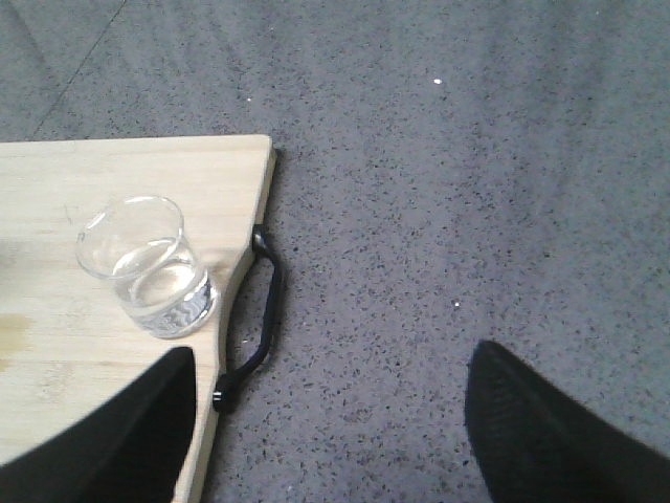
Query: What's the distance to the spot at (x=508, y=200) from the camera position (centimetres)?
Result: Its depth is about 32.0 cm.
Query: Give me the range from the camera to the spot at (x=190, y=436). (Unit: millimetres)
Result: 104 mm or so.
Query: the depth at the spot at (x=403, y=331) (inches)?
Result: Looks like 10.7 in.
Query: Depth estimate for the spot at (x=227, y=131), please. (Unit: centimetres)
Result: Looks like 39.6 cm.
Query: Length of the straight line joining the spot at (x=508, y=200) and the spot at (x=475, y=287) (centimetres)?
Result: Somewhere around 6.9 cm.
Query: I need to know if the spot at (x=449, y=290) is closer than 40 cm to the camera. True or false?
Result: true
